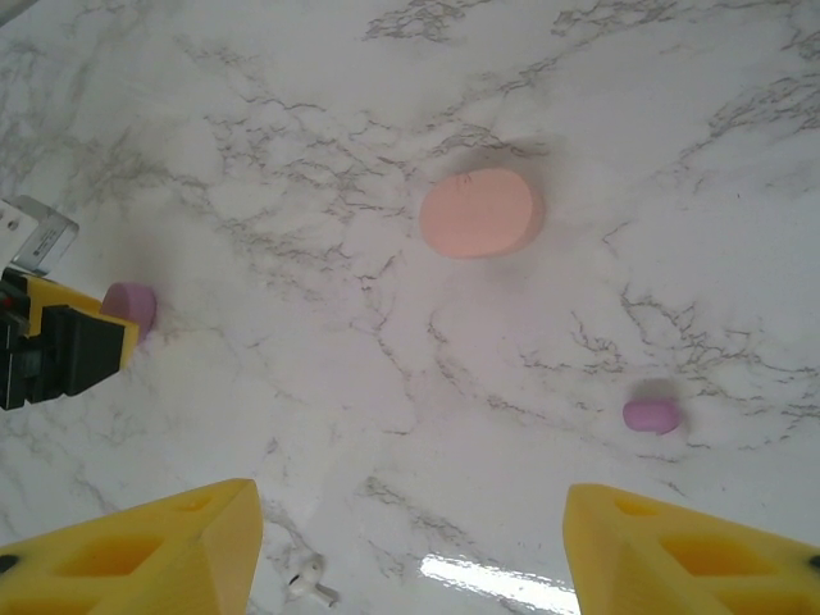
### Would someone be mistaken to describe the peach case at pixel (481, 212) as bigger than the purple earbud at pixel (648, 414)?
no

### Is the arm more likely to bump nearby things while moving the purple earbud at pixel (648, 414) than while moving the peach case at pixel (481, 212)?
no

